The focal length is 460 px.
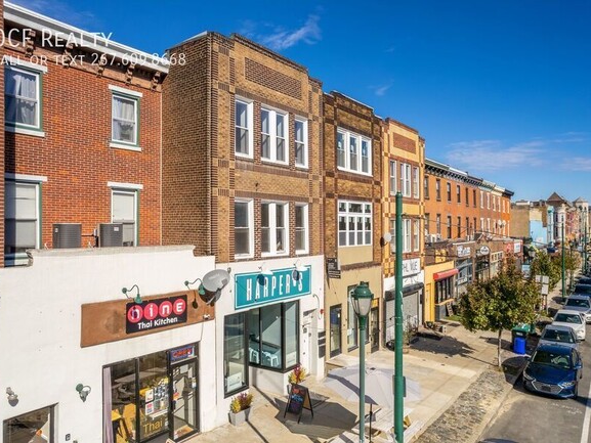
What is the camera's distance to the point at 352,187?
21811mm

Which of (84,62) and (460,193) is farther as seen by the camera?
(460,193)

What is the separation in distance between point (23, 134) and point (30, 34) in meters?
2.60

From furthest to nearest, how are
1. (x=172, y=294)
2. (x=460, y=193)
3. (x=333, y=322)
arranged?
(x=460, y=193), (x=333, y=322), (x=172, y=294)

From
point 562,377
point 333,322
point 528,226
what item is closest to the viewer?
point 562,377

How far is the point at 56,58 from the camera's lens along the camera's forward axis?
12.6 m

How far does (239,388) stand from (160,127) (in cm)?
912

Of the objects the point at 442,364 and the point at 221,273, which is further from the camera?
the point at 442,364

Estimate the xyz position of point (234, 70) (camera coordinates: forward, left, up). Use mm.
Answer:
(15222, 2047, 5059)

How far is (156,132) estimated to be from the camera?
15.4 meters

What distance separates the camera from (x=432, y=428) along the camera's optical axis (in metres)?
14.0

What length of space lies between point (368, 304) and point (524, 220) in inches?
2512

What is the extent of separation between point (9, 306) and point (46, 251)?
138 cm

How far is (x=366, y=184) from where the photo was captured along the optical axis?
75.1ft

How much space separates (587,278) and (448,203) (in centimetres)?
2081

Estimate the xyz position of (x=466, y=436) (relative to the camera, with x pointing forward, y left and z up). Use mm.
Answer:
(13477, -5087, -6393)

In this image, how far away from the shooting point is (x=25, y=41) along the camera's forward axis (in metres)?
11.9

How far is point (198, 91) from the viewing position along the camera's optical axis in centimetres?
1456

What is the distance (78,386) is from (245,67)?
11.0 metres

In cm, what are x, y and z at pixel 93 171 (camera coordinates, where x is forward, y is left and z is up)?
(1347, 593, 148)

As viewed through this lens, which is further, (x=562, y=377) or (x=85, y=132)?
(x=562, y=377)

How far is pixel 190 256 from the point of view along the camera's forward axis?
44.3ft

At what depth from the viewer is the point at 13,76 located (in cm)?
1183
